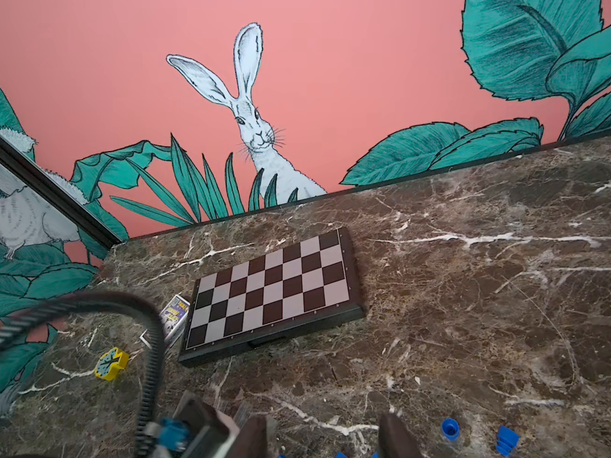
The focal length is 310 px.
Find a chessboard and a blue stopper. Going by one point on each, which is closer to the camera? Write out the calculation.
Chessboard: pixel (286, 294), depth ≈ 45.8 cm
Blue stopper: pixel (450, 428), depth ≈ 30.4 cm
Compare the depths: 30.4 < 45.8
Answer: blue stopper
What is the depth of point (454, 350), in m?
0.35
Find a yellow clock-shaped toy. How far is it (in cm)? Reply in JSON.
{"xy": [112, 364], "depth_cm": 52.6}
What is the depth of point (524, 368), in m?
0.32
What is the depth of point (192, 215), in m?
0.75
